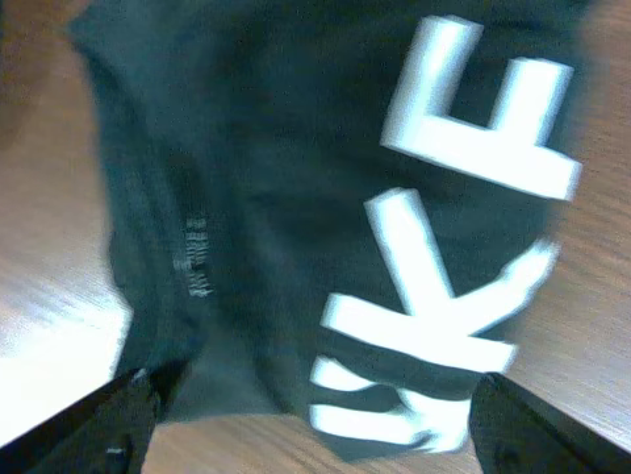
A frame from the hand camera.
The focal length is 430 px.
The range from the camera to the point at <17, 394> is 329 millimetres.
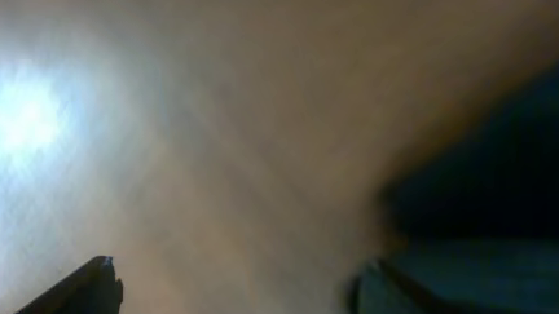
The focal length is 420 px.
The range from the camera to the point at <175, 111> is 233 millimetres.
